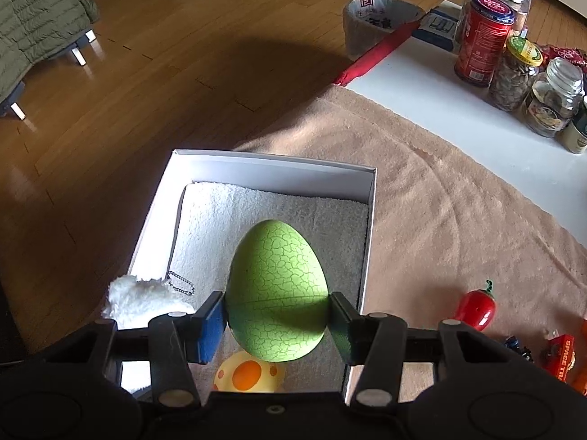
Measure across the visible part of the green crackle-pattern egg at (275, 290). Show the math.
Real span ~ 4.2 cm
Edge pixels: (225, 287), (329, 295)
Span in the image = sqrt((329 - 225)**2 + (295 - 287)**2) = 104 px
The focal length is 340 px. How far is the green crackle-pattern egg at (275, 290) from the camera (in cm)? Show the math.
Distance from the camera = focal length * real span / span in the image = 340 * 4.2 / 104 = 13.7 cm
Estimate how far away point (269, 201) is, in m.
0.353
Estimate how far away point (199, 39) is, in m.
1.140
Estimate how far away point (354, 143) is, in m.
0.446
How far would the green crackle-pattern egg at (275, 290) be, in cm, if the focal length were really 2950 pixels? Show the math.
Distance from the camera = focal length * real span / span in the image = 2950 * 4.2 / 104 = 119.1 cm
